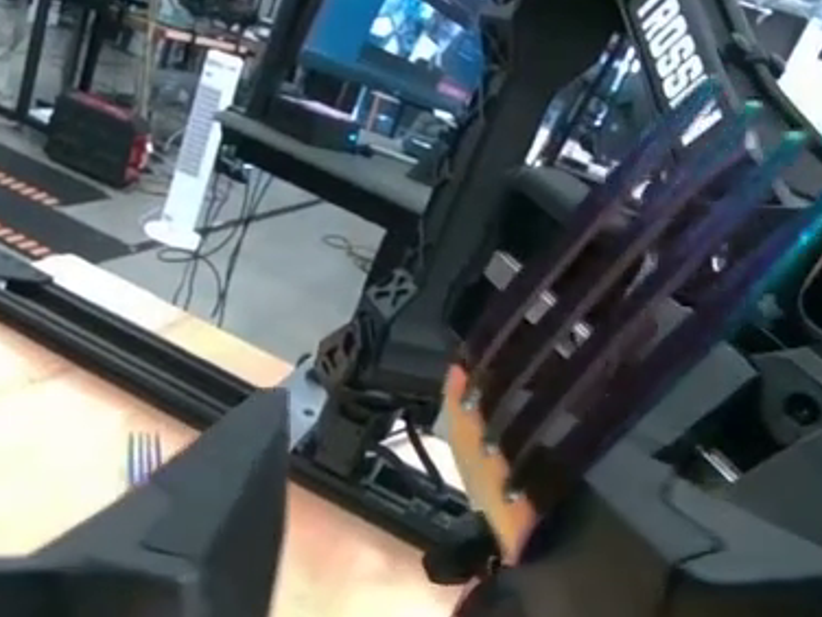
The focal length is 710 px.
From where the picture was taken, the tines seen at x=663, y=276 is about 8.0 cm away.
The lateral and vertical move bringing the gripper in line with the tines seen at x=663, y=276 is 2.7 cm right and 3.1 cm up.
